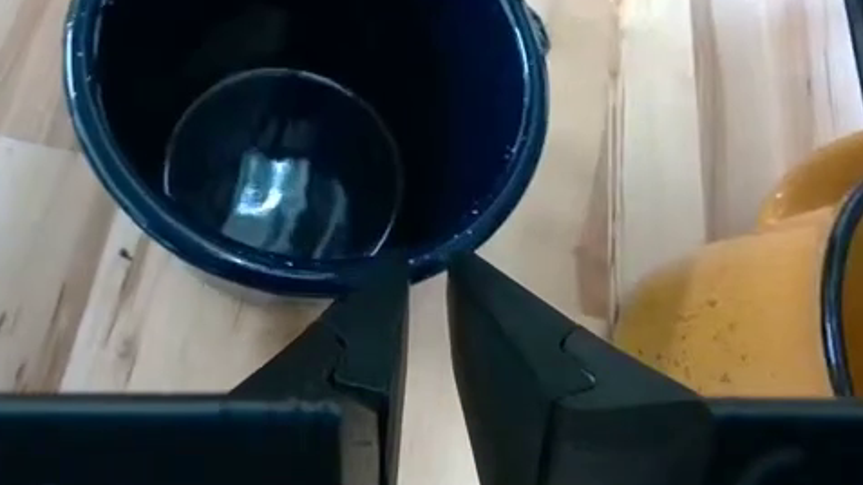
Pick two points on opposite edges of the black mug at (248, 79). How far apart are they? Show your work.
Physical span ≈ 9.1 cm
Endpoints: (66, 79), (545, 79)
Span in the image = 545 - 66 = 479 px
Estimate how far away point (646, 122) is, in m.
0.25
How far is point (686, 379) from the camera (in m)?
0.17
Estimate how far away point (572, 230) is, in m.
0.22
